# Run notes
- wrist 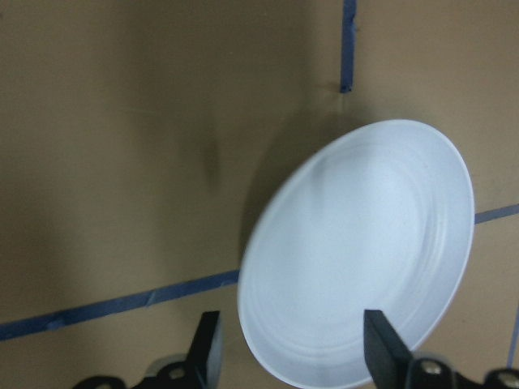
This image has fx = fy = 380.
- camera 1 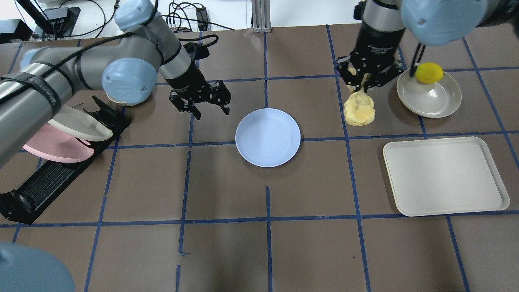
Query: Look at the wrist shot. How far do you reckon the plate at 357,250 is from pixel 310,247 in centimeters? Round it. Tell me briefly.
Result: Taking depth into account, the plate at 357,250 and pixel 310,247 are 4 cm apart.
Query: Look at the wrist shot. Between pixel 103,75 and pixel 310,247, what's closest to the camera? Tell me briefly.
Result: Comparing how far pixel 103,75 and pixel 310,247 are from the camera, the nearer is pixel 103,75.
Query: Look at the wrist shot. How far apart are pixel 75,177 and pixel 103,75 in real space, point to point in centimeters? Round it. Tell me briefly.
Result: Measured in 3D, the distance from pixel 75,177 to pixel 103,75 is 5 cm.
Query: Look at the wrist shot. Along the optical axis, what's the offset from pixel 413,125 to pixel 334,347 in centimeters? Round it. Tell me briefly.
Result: The camera's distance to pixel 334,347 is greater than its distance to pixel 413,125 by 4 cm.
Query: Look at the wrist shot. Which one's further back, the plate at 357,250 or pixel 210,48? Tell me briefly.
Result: Of the two, the plate at 357,250 and pixel 210,48, the farther is the plate at 357,250.
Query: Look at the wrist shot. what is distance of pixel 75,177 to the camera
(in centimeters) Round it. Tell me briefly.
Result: The distance from the camera to pixel 75,177 is 19 cm.
